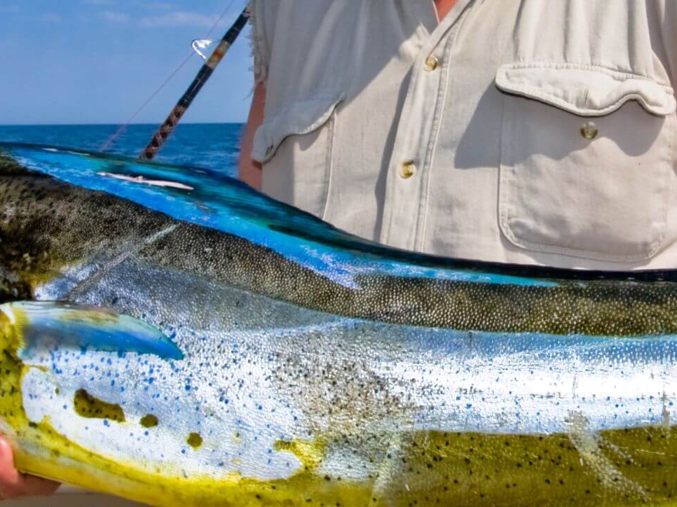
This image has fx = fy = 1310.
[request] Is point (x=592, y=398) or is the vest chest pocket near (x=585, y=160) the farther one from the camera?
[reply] the vest chest pocket near (x=585, y=160)
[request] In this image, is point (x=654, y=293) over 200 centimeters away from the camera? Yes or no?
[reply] no
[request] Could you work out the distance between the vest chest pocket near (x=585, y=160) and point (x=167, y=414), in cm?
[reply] approximately 40.6 centimeters
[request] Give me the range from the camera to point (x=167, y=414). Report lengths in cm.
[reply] approximately 91.1 centimeters
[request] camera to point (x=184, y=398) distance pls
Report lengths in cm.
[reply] approximately 91.1 centimeters
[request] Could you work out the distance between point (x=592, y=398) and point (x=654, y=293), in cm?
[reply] approximately 8.7 centimeters
